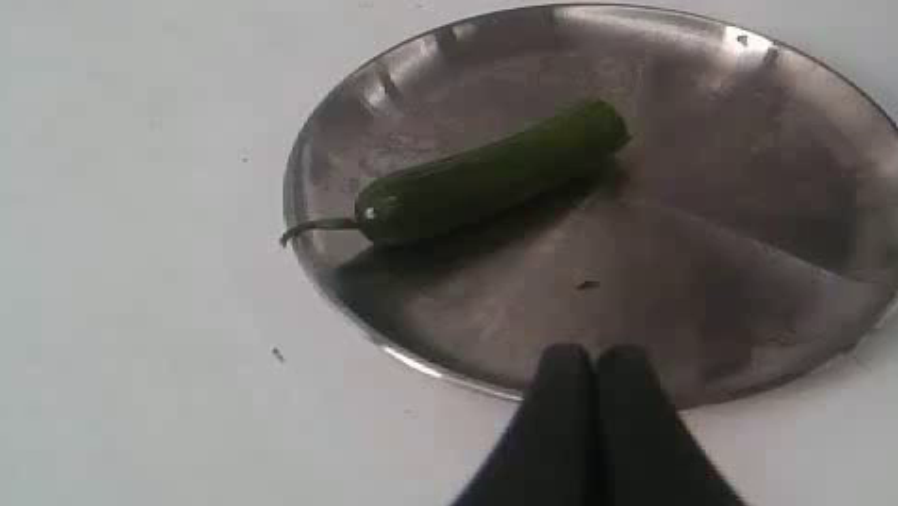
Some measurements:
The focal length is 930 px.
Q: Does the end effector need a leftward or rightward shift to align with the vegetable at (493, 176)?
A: left
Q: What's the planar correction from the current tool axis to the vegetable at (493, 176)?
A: left 3.7 centimeters; down 5.9 centimeters
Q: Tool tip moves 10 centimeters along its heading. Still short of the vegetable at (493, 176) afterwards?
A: yes
